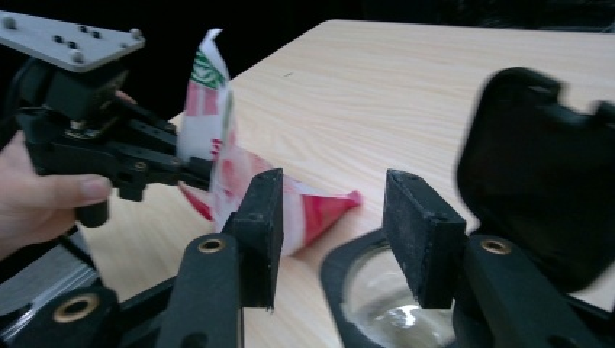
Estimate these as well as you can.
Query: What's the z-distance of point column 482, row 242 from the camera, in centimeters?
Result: Estimated at 7.0 cm.
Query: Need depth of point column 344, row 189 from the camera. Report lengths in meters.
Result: Its depth is about 0.315 m.
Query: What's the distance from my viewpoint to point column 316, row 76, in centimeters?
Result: Close to 50.7 cm.
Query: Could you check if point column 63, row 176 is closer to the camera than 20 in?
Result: Yes
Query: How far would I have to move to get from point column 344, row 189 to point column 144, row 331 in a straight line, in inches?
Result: ~10.4 in
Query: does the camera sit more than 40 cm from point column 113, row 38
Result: No
